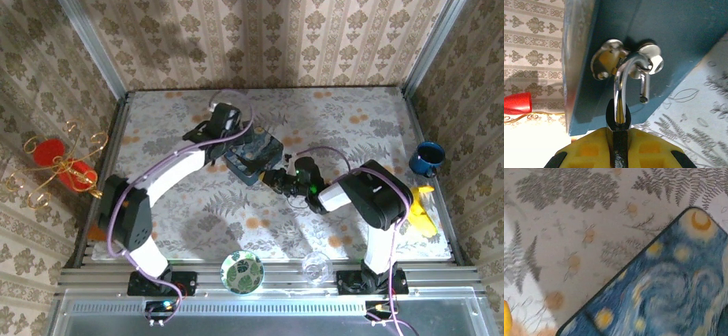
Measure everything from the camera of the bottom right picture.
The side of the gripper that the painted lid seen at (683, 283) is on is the right.
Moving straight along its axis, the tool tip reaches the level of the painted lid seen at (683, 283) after 86 mm.
